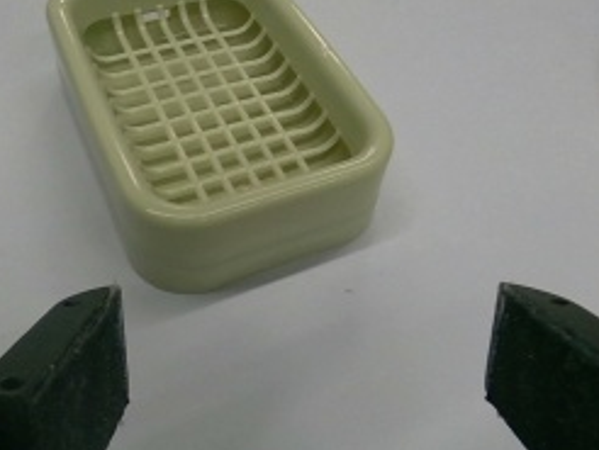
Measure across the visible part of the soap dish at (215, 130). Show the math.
Real size ≈ 8.4 cm
Edges: (92, 157), (346, 70)
Size in the image = √((346 - 92)² + (157 - 70)²) = 268 px
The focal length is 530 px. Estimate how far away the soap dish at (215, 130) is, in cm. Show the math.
Distance = focal length · real size / size in the image = 530 · 8.4 / 268 = 16.6 cm
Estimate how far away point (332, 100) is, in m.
0.170
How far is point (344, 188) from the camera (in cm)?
15.1
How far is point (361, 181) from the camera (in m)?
0.151
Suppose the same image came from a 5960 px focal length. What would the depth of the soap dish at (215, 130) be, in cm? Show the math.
Distance = focal length · real size / size in the image = 5960 · 8.4 / 268 = 186.8 cm
